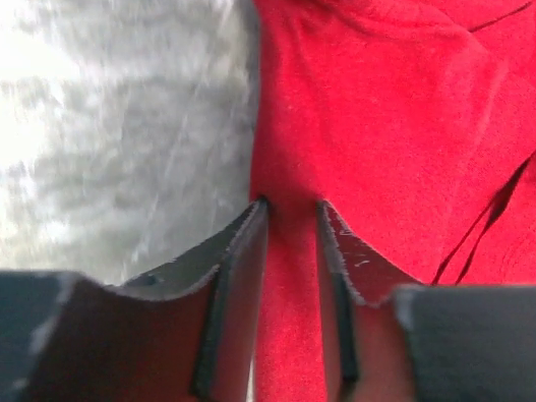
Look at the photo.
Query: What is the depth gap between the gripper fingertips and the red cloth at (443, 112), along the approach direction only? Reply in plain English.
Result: Close to 40 mm.
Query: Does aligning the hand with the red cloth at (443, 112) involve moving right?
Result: yes
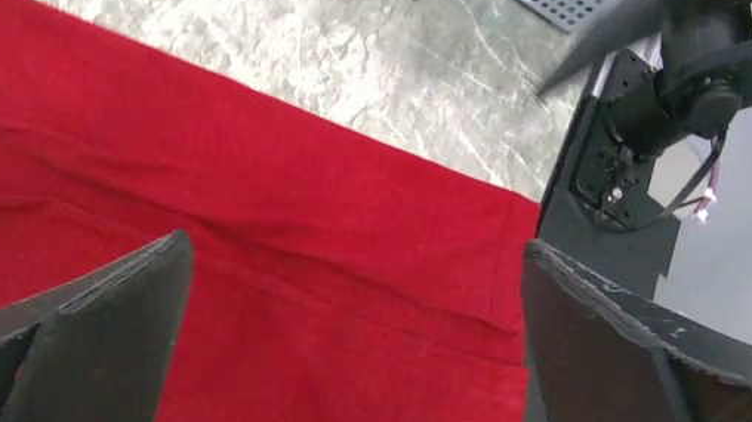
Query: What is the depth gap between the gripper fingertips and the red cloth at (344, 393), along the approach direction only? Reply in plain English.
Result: Close to 43 mm.
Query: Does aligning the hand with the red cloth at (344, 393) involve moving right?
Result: no
